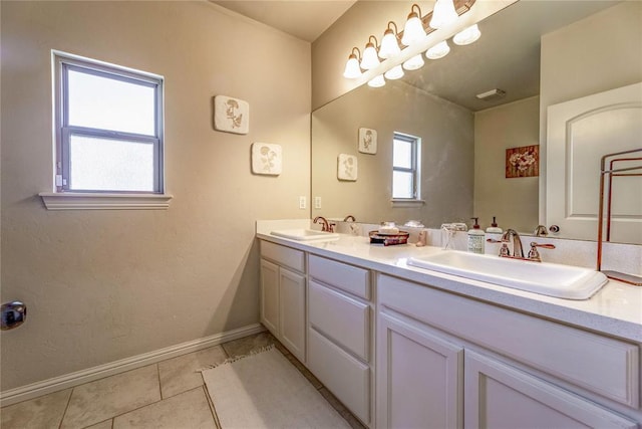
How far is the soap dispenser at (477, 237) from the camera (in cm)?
129.2
